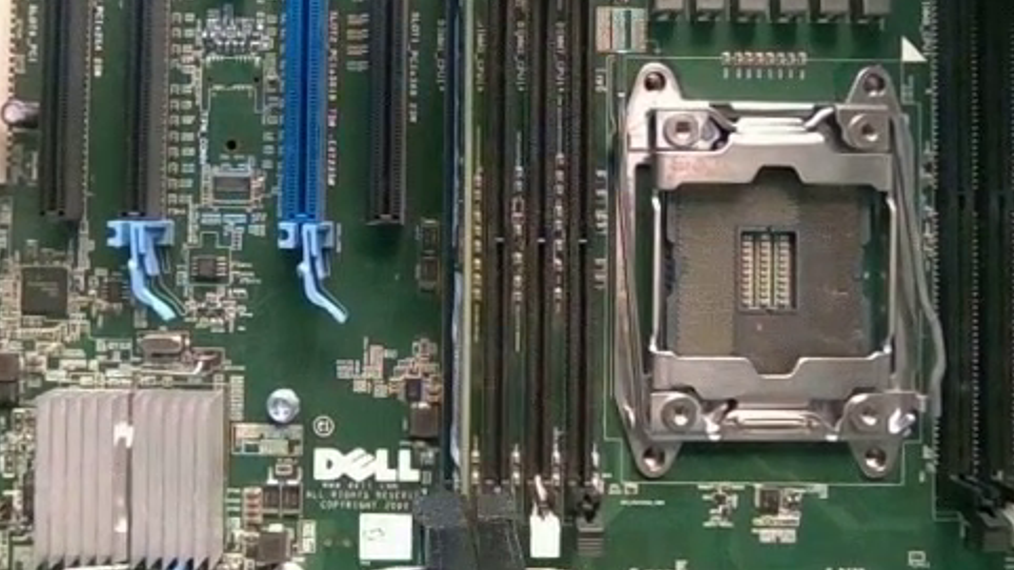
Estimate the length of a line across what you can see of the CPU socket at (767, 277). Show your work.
True size ≈ 8.4 cm
Edge pixels: (767, 104), (767, 442)
Size in pixels = 442 - 104 = 338 px
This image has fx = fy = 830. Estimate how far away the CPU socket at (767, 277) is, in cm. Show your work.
Distance from the camera = focal length · true size / size in pixels = 830 · 8.4 / 338 = 20.6 cm
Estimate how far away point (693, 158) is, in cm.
20.2
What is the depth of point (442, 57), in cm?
21.2
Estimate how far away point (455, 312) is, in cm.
20.6
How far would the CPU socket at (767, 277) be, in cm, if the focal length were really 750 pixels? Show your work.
Distance from the camera = focal length · true size / size in pixels = 750 · 8.4 / 338 = 18.6 cm
